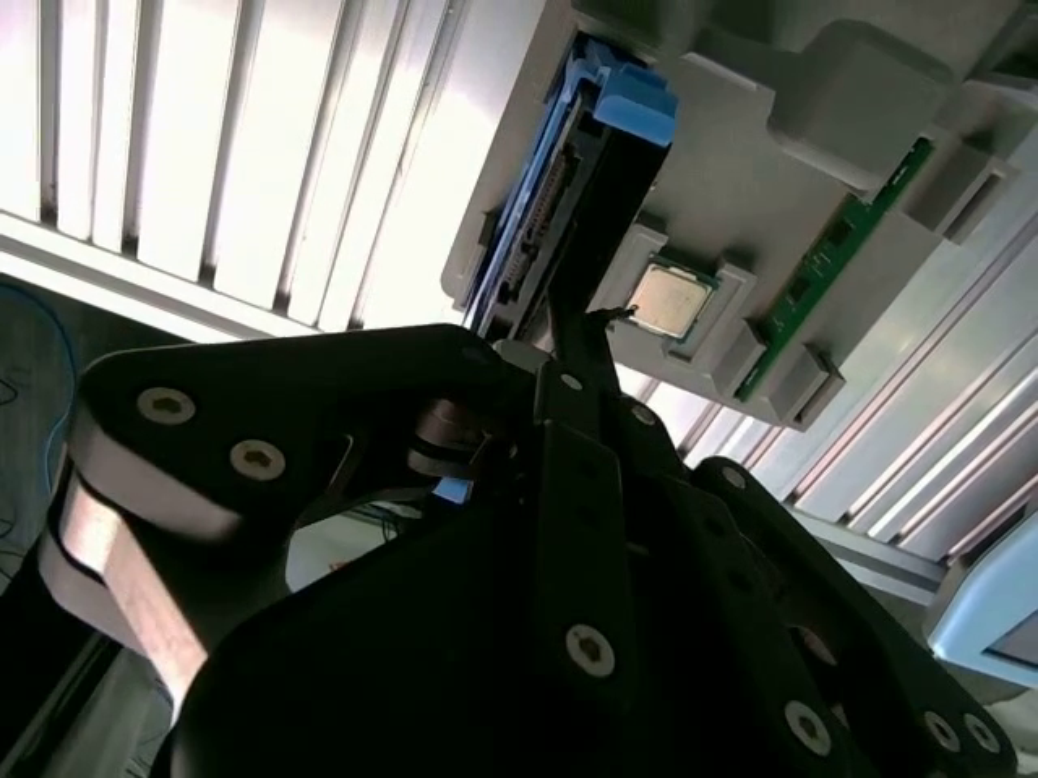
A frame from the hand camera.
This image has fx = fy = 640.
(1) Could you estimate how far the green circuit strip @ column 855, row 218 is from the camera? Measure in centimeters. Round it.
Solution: 27 cm.
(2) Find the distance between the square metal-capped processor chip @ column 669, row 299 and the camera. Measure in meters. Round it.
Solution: 0.30 m.
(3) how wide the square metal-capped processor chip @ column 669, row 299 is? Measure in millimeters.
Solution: 33 mm.
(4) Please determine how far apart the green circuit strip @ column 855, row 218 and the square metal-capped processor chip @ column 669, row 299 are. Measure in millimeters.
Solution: 85 mm.
